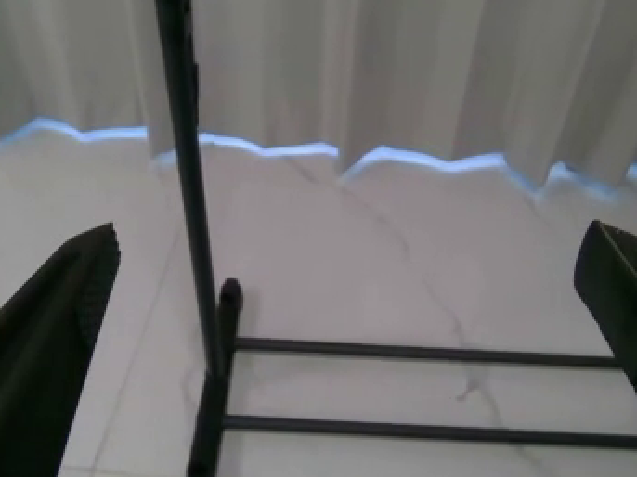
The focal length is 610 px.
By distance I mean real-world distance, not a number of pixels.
[request] What is the distance between the spot at pixel 348,143 and the spot at pixel 420,416, measured point to point? Answer in a sentence.
[reply] From the spot at pixel 348,143 to the spot at pixel 420,416 it is 0.64 metres.
[request] How far back from the lens is the spot at pixel 348,143? Answer in a sentence.
[reply] The camera sees the spot at pixel 348,143 at a depth of 1.32 metres.
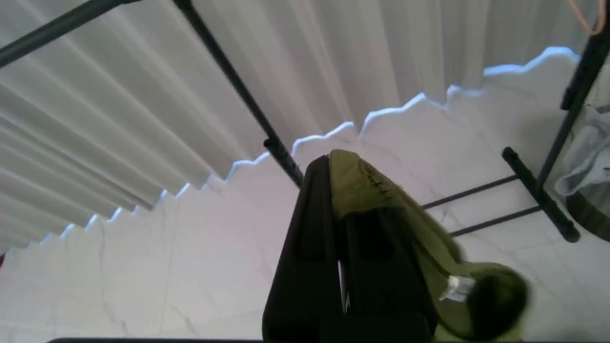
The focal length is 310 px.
[request] What is the distance between the spot at pixel 523,147 and the spot at pixel 32,284, measured point to point? Answer in a sentence.
[reply] From the spot at pixel 523,147 to the spot at pixel 32,284 it is 2.74 metres.
[request] How far back from the lens is the spot at pixel 386,31? Answer in a sentence.
[reply] The camera sees the spot at pixel 386,31 at a depth of 1.23 metres.
